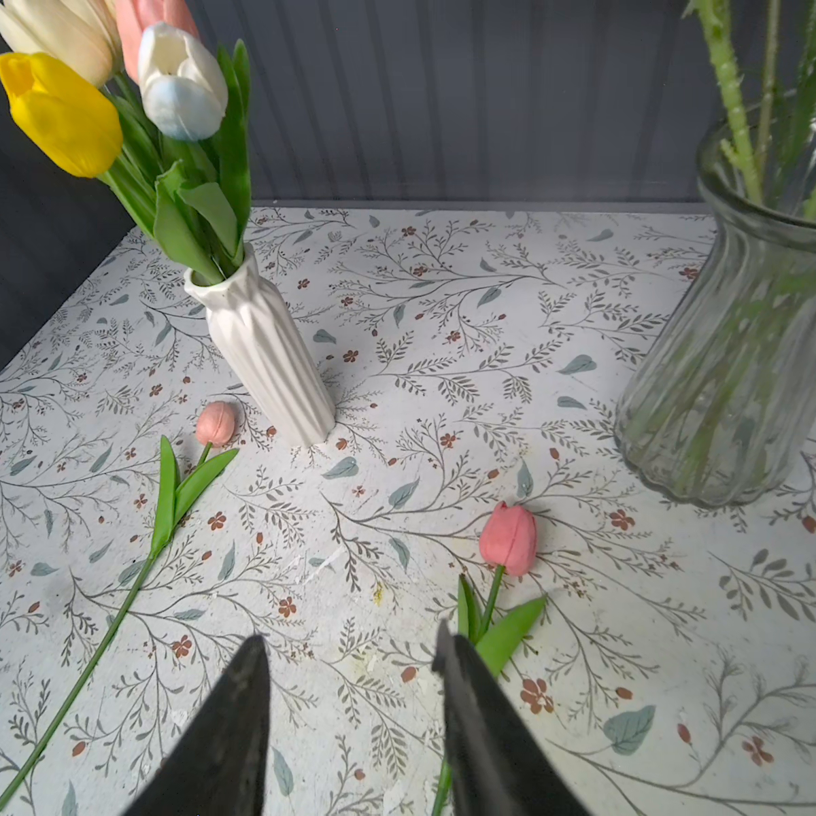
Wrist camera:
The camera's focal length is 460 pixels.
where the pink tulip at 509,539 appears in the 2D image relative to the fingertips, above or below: above
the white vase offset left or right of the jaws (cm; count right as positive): -7.7
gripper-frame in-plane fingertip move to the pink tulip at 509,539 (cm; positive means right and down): 9.7, 12.5
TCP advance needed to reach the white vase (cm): 24.8
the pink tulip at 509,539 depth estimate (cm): 30.5
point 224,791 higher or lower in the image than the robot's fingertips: lower
